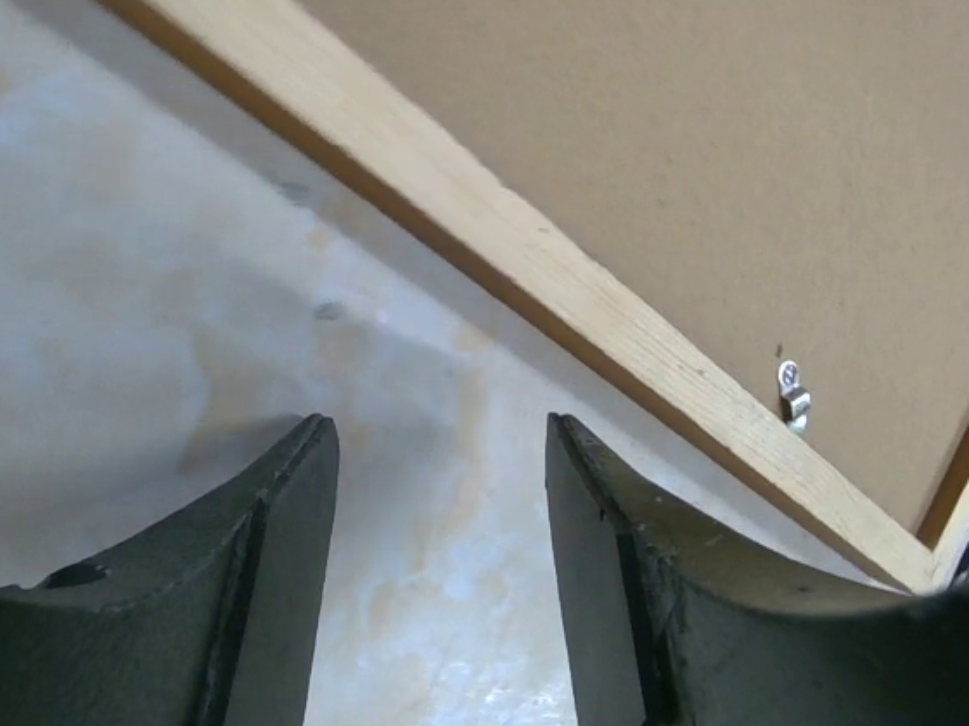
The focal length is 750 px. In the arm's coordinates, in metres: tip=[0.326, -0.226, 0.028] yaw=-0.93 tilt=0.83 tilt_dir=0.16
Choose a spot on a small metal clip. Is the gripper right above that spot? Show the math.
Small metal clip: at (796, 398)
Going straight down, the gripper lands at: (408, 418)
Offset right in the image ≈ 0.117 m
Offset up in the image ≈ -0.007 m (measured in the arm's xy plane; from this camera angle, the point appears above the landing spot)
Image right, in the arm's axes = (cos(yaw), sin(yaw)) = (cos(-0.93), sin(-0.93)) = (0.598, -0.802)
Image up, in the arm's axes = (-sin(yaw), cos(yaw)) = (0.802, 0.598)
Move = offset right · image right + offset up · image up = 0.117 · (0.598, -0.802) + (-0.007) · (0.802, 0.598) = (0.064, -0.098) m
Target = tip + move = (0.326, -0.226) + (0.064, -0.098) = (0.390, -0.324) m
Distance to move = √(0.064² + (-0.098)²) = 0.117 m
Lined up (within 0.02 m)? 0.117 ≥ 0.02, so no
